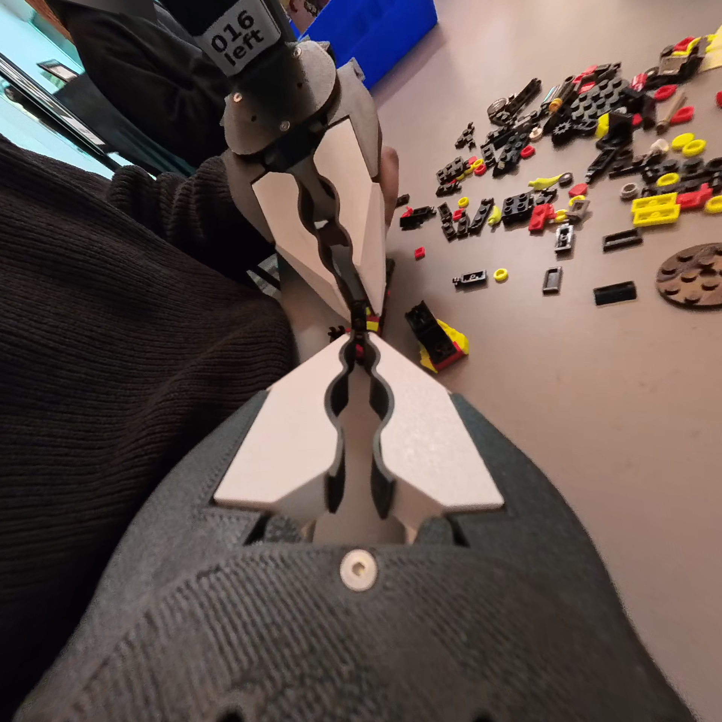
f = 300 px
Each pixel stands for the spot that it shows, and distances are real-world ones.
How far is point (283, 66) to point (545, 491)? Tell me briefly. Answer: 9.2 inches or so.
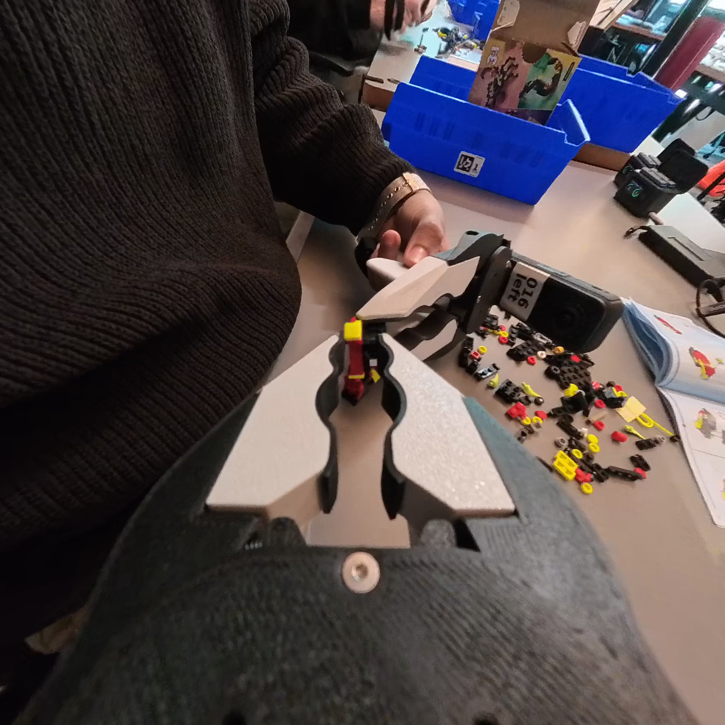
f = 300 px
How far is point (57, 571) to point (371, 164)? Tell me briefly. Answer: 14.7 inches or so.
